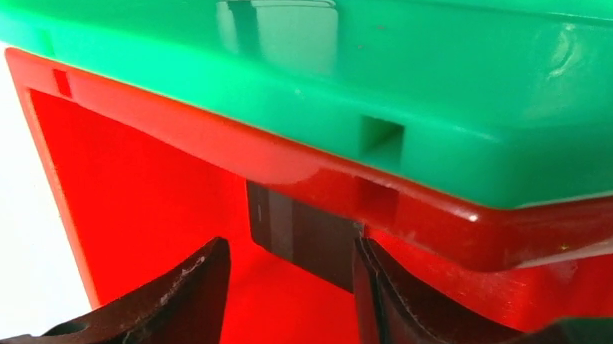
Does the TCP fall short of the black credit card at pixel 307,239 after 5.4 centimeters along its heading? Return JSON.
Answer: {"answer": false}
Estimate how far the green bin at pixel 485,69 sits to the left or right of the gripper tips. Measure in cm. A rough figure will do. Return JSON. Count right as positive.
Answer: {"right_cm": 3}
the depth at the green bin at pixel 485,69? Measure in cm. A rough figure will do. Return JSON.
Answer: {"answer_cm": 7}
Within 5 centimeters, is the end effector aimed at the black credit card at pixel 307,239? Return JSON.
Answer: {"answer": true}
